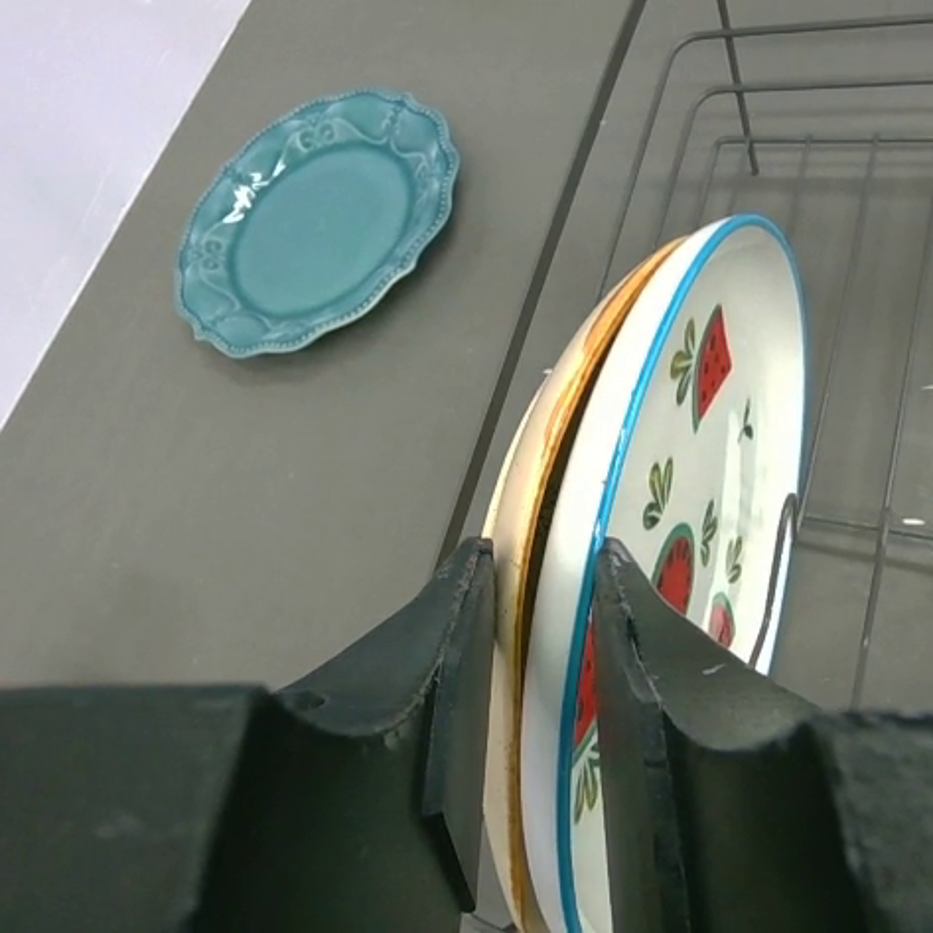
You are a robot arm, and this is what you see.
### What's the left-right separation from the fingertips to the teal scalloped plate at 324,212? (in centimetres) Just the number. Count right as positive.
-14.4

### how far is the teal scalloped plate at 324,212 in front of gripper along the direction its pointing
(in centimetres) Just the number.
36.4

